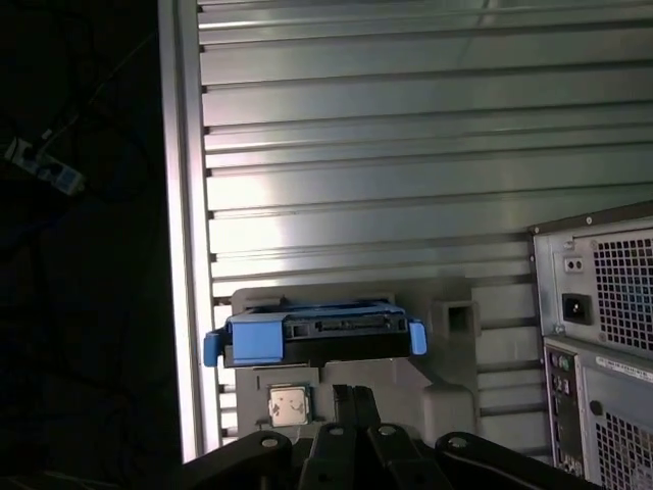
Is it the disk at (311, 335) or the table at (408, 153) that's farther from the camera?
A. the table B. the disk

A. the table

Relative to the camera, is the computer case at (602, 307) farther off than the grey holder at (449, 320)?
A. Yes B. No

B. No

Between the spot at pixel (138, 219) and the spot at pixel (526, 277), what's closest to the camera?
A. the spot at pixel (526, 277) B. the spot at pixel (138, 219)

A. the spot at pixel (526, 277)

